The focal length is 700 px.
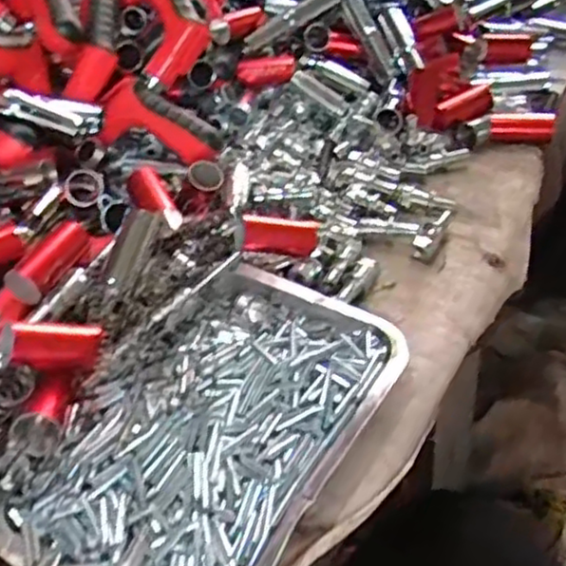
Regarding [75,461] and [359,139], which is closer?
[75,461]

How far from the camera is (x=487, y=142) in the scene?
727mm

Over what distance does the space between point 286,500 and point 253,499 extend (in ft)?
0.064

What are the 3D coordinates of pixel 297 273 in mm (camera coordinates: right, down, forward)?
(12, -8, 565)

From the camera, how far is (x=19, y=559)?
415mm

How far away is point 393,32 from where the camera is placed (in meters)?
0.782

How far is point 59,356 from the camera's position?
0.462 m

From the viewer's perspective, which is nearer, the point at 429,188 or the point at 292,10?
the point at 429,188

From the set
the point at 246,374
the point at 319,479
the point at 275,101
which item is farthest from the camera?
the point at 275,101

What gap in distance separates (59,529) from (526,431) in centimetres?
74.3

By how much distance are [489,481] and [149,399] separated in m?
0.678

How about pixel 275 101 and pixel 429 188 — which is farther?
pixel 275 101

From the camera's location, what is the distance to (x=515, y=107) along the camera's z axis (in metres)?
0.750

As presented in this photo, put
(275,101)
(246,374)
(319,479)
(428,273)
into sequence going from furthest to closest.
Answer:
(275,101), (428,273), (246,374), (319,479)

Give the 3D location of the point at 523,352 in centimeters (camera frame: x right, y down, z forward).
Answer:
(38.2, 11.0, 112.5)

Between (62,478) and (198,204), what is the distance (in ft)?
0.882

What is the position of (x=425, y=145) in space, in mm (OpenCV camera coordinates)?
(144, -139, 702)

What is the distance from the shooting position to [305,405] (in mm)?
459

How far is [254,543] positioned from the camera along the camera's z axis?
0.401 m

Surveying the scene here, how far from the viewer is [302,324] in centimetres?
53.1

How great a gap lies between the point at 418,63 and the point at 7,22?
1.393 feet

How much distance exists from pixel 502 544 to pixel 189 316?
69.5cm

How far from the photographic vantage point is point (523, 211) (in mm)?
657
